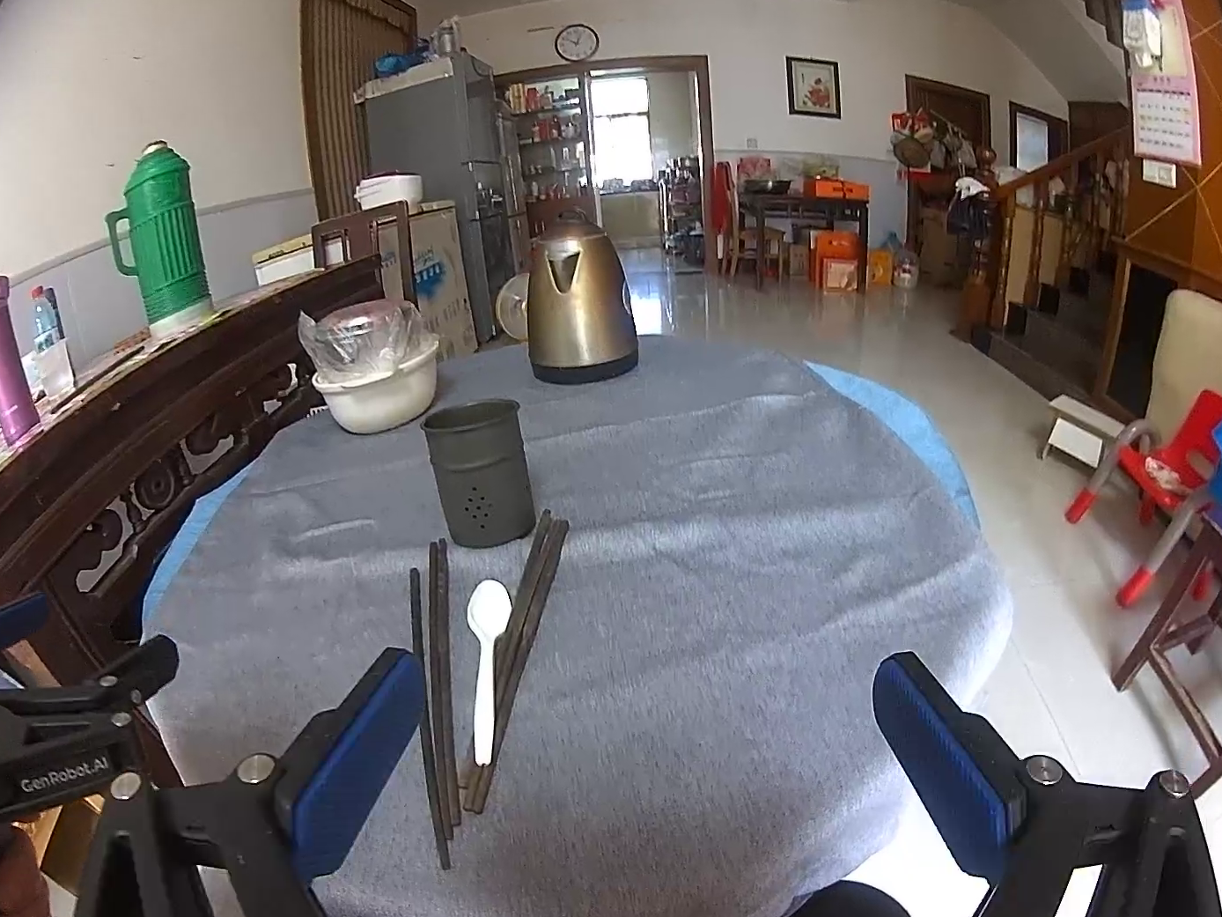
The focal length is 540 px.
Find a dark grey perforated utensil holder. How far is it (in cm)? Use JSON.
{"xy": [479, 473], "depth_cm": 39.1}
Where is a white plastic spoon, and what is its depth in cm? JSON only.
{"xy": [485, 667], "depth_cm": 31.0}
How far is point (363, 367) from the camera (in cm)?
58.4
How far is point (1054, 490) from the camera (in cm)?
144.7
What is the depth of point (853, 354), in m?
2.555
